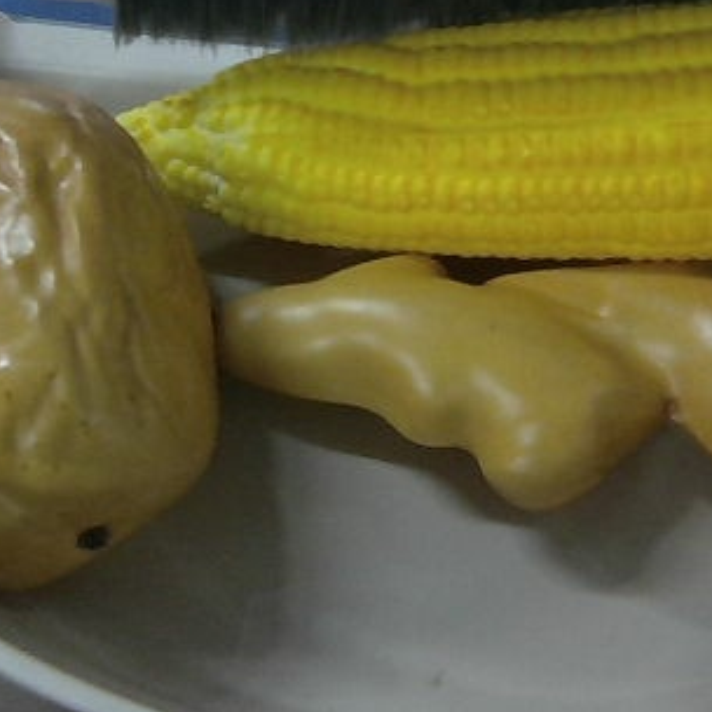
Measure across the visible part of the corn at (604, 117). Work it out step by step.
Actual size ≈ 4.5 cm
Opposite edges: (601, 10), (608, 256)
Size in the image = √((608 - 601)² + (256 - 10)²) = 246 px
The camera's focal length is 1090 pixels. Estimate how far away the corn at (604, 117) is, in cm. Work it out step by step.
Distance = focal length · actual size / size in the image = 1090 · 4.5 / 246 = 19.9 cm
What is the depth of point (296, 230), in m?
0.21
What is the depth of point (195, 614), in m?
0.20
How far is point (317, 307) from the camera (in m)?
0.20
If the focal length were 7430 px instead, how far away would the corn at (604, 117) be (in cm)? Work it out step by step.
Distance = focal length · actual size / size in the image = 7430 · 4.5 / 246 = 135.9 cm
